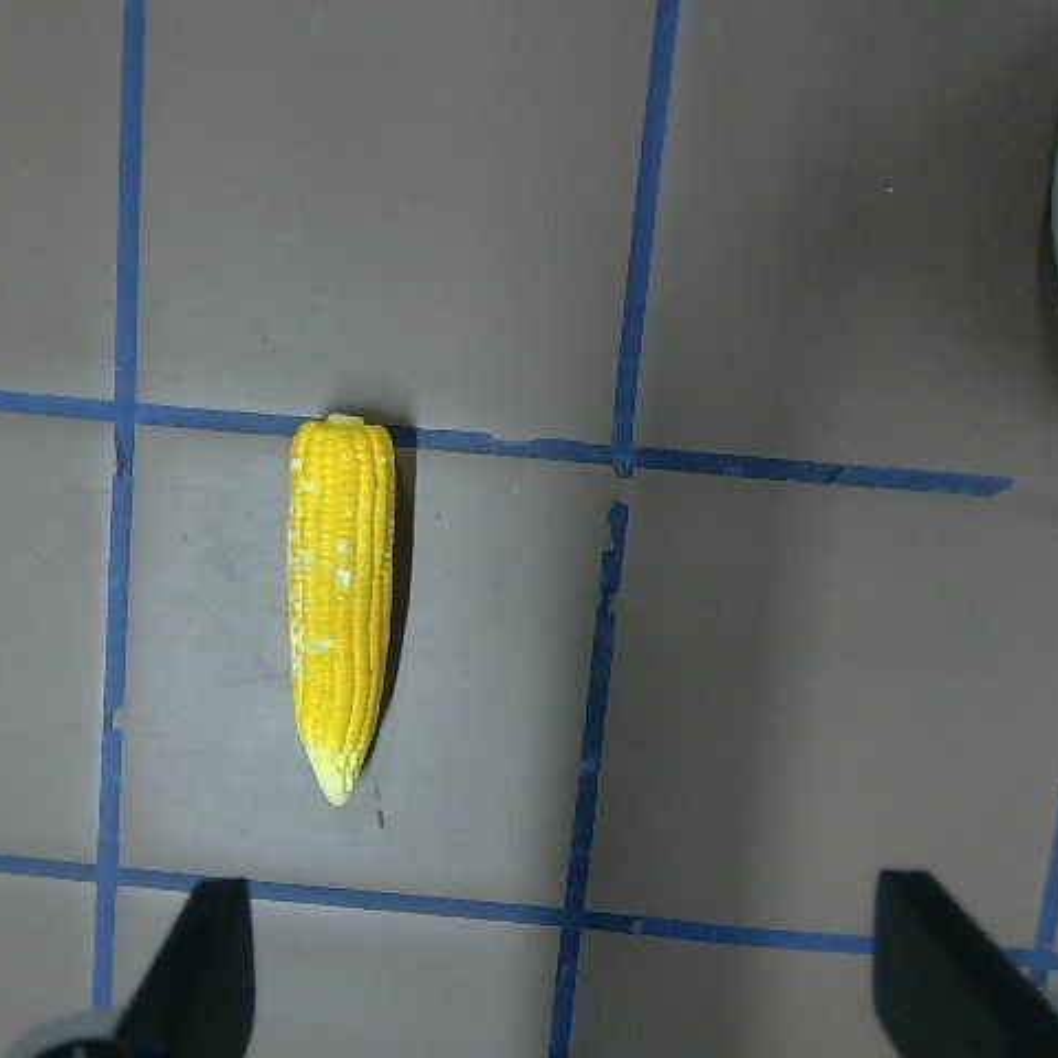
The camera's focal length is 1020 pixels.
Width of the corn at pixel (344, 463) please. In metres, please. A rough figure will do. 0.05 metres.
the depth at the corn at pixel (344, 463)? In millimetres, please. 461 millimetres.
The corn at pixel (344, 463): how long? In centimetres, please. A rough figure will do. 19 centimetres.
